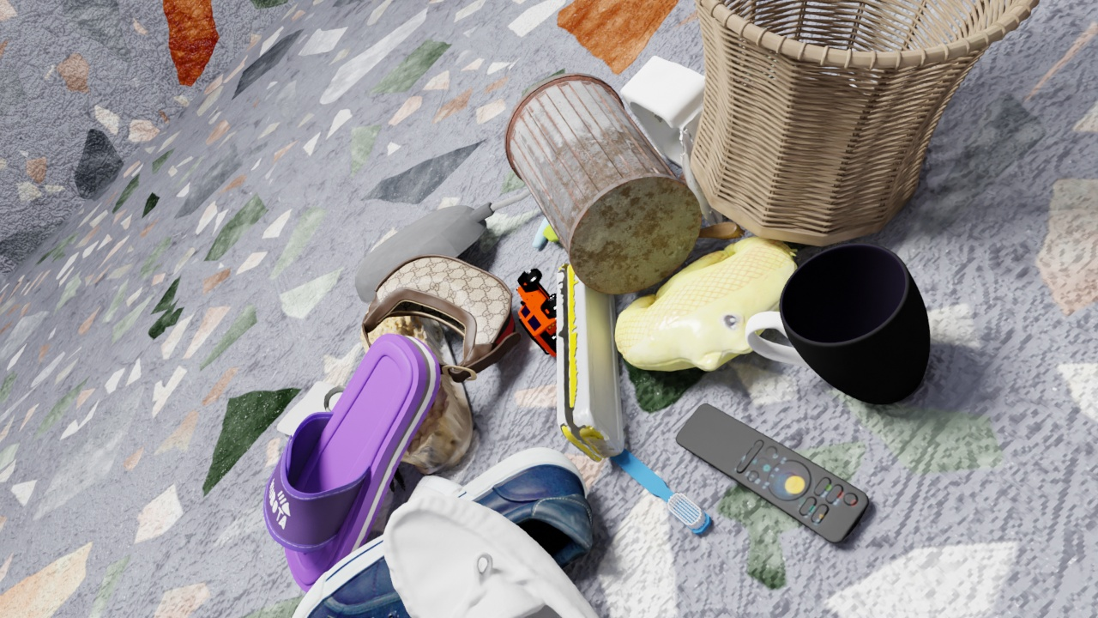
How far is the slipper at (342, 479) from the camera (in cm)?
72.6
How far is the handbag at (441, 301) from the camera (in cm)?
80.5
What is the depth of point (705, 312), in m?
0.627
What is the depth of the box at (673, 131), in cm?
76.7
